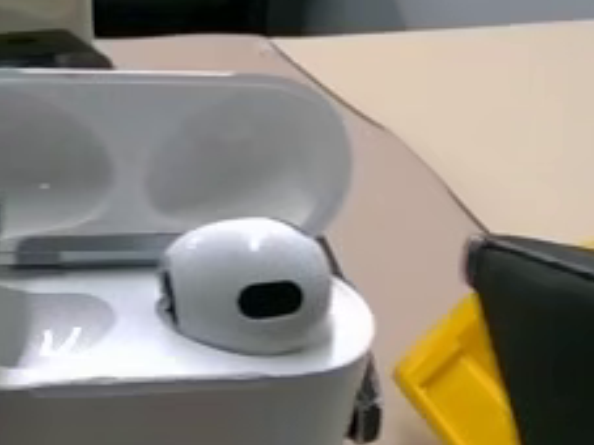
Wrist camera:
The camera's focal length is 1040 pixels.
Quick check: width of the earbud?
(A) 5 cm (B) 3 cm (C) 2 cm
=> C
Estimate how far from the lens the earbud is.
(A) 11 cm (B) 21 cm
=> A
